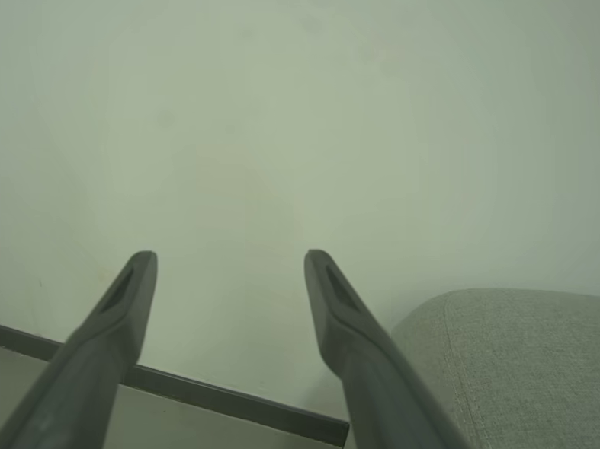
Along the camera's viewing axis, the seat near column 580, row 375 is nine inches out.
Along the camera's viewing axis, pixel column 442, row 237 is fifteen inches out.
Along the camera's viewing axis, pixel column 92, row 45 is fifteen inches out.
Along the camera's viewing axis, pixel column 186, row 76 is fifteen inches out.
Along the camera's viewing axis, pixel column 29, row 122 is seventeen inches out.
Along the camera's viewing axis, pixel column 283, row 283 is seventeen inches out.
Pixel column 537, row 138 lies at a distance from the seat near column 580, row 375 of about eight inches.
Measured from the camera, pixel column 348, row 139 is fifteen inches away.
